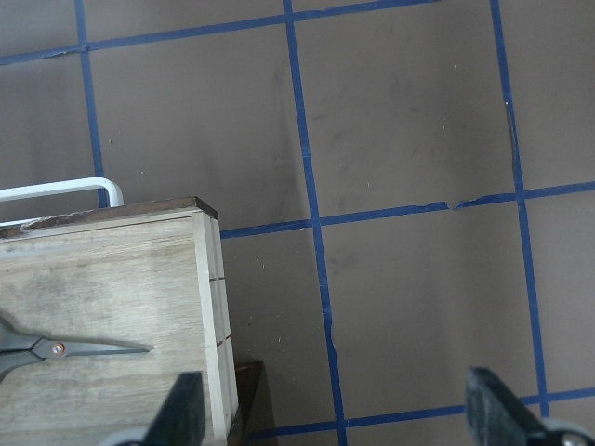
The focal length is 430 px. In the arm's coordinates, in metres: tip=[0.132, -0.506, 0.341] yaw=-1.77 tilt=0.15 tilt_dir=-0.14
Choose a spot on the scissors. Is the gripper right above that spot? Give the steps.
Scissors: at (21, 348)
Where the gripper would land: (316, 288)
Gap right in the picture ≈ -0.267 m
Gap up in the picture ≈ -0.038 m
Picture right, in the arm's axes = (cos(yaw), sin(yaw)) = (cos(-1.77), sin(-1.77)) = (-0.198, -0.980)
Picture up, in the arm's axes = (-sin(yaw), cos(yaw)) = (0.980, -0.198)
Move = gap right × picture right + gap up × picture up = -0.267 × (-0.198, -0.980) + (-0.038) × (0.980, -0.198) = (0.016, 0.269) m
Target = tip + move = (0.132, -0.506) + (0.016, 0.269) = (0.148, -0.237) m
Distance to move = √(0.016² + 0.269²) = 0.269 m
Lined up (within 0.02 m)? 0.269 ≥ 0.02, so no
